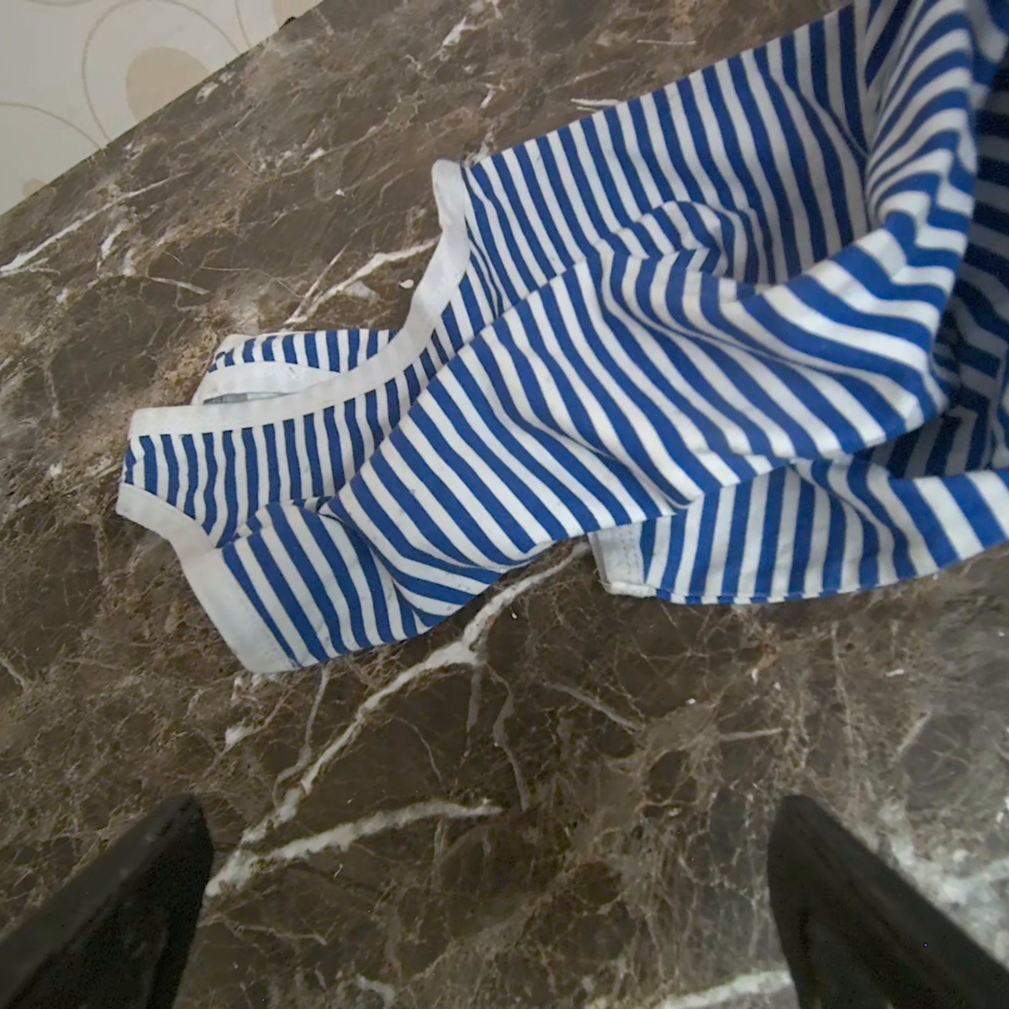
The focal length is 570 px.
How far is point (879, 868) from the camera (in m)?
0.07
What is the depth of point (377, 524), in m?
0.19
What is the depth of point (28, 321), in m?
0.31
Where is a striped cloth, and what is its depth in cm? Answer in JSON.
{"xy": [784, 309], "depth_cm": 13.7}
